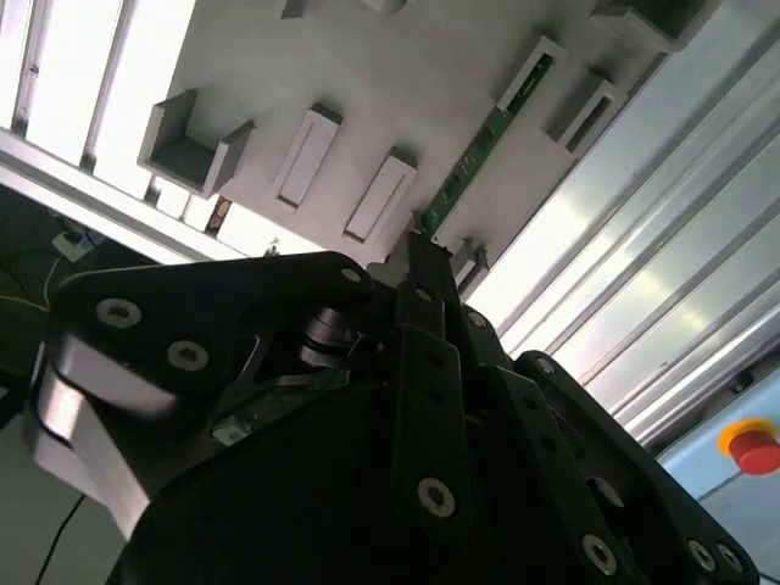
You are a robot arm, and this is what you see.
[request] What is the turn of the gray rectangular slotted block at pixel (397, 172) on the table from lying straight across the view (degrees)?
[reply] 61°.
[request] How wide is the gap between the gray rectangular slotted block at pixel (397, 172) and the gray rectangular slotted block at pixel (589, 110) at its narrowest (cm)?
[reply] 7 centimeters.
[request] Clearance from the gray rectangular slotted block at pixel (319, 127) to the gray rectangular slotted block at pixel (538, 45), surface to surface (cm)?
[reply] 8 centimeters.
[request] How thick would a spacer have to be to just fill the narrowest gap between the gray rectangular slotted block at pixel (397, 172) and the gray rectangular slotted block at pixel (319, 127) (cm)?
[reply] 3 centimeters.
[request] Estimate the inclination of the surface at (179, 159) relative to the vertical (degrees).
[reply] 8°.
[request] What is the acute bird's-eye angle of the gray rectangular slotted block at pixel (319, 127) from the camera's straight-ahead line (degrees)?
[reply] 29°.
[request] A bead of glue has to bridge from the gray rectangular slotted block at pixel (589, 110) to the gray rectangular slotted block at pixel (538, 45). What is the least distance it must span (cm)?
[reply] 2 centimeters.
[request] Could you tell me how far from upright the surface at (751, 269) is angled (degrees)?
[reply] 90°.
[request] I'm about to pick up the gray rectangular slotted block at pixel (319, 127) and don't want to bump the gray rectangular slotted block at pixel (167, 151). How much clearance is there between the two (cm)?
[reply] 2 centimeters.
